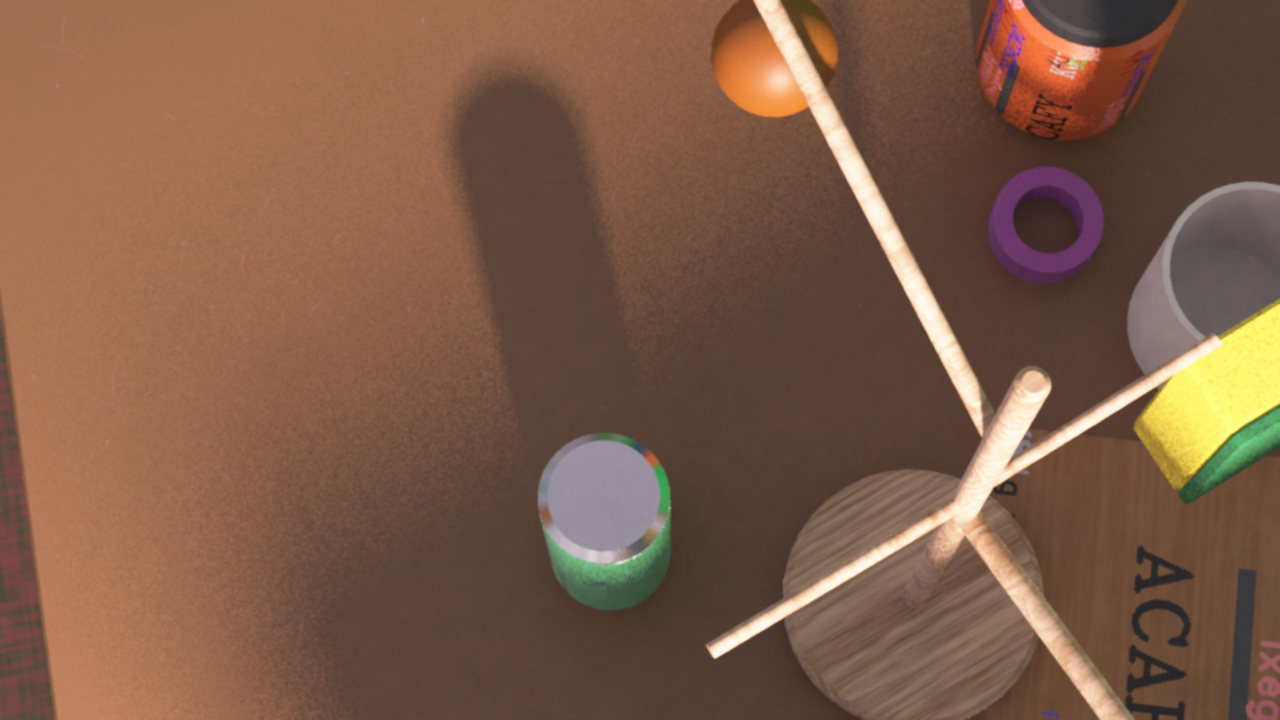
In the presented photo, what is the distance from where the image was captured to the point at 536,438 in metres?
1.235

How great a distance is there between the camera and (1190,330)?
1.149 m

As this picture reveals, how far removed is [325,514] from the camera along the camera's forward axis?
4.028ft

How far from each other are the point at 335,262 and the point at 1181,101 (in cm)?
39.8

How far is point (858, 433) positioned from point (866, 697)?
12.2 centimetres

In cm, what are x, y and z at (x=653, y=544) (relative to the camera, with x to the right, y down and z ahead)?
(0.5, 7.4, 109.9)

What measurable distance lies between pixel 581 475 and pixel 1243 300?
0.340 m

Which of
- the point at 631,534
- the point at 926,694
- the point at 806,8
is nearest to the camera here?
the point at 806,8

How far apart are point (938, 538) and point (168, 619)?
37.0 centimetres

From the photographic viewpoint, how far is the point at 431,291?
125.2 cm

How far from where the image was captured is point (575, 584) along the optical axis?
1.166 meters

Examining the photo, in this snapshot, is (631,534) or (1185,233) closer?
(631,534)

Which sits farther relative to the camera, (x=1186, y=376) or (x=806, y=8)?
(x=1186, y=376)

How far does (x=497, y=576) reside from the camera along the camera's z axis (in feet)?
4.003

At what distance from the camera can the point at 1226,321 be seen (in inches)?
48.83

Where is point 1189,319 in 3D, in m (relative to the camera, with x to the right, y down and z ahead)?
(0.249, -0.018, 1.241)

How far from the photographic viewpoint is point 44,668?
206.4 cm

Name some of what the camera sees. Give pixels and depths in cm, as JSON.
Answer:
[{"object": "ball", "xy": [762, 61], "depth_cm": 86.8}]
